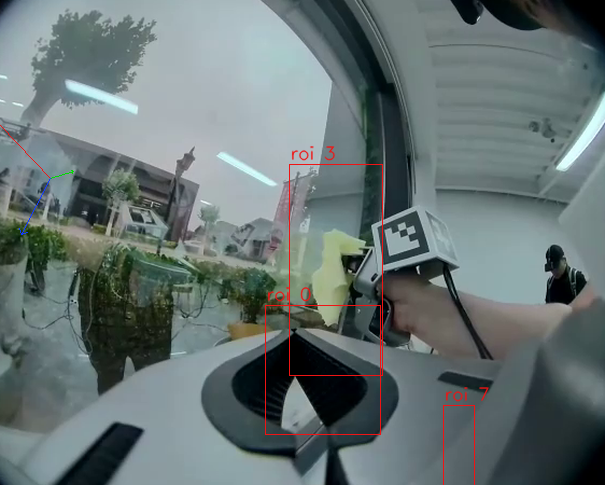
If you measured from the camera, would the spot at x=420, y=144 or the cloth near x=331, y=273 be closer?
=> The cloth near x=331, y=273
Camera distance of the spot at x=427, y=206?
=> Approx. 1.428 m
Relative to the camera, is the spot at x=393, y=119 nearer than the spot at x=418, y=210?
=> No
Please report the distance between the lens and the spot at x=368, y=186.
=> Approx. 0.816 m
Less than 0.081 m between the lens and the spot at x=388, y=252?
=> No
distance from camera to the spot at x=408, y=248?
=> Approx. 0.162 m
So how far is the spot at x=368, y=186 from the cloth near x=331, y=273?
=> Approx. 0.694 m
